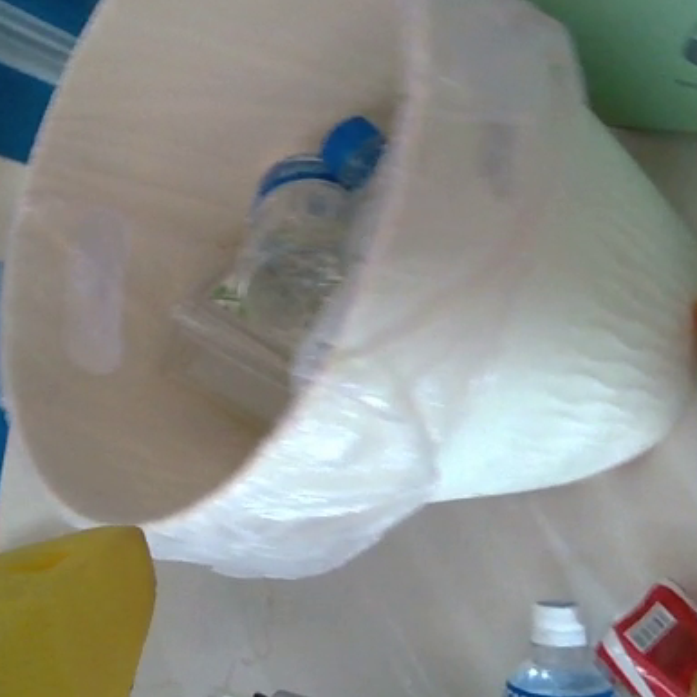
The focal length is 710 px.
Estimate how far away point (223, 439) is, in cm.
35.8
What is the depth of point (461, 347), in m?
0.216
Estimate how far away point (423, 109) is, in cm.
18.1
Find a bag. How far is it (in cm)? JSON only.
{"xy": [511, 354], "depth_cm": 24.5}
